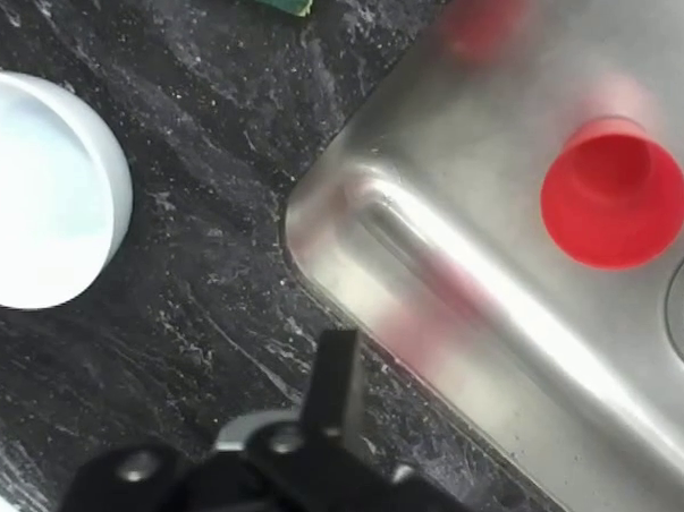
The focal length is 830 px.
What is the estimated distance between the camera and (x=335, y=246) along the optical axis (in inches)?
19.43

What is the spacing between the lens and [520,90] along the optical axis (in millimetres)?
506

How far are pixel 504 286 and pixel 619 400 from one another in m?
0.112

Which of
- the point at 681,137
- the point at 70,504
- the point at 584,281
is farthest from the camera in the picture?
the point at 584,281

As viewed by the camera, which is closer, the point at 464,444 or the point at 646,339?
the point at 464,444

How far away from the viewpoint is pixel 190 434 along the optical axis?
49.1 cm

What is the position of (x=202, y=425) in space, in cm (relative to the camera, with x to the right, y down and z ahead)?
(-7.9, 9.8, 49.0)

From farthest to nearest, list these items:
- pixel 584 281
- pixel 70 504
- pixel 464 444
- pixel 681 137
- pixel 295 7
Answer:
pixel 584 281 > pixel 681 137 > pixel 464 444 > pixel 295 7 > pixel 70 504

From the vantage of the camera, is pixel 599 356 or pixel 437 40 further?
pixel 599 356

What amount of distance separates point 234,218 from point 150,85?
0.076 metres

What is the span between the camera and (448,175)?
0.527 metres

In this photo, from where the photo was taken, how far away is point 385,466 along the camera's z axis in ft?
1.512

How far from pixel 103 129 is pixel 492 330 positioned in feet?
0.872

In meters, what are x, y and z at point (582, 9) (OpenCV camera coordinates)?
(0.143, -0.146, 0.482)

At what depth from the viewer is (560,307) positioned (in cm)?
53.7

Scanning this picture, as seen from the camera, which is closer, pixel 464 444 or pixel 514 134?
pixel 464 444

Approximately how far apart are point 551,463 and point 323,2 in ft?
0.989

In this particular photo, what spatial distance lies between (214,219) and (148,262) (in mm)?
49

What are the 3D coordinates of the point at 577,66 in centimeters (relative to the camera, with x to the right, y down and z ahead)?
(14.3, -11.5, 49.3)

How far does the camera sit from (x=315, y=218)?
18.92 inches

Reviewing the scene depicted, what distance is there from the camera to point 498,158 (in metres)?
0.521

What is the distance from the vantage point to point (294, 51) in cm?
39.4

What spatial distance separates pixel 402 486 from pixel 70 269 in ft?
1.212
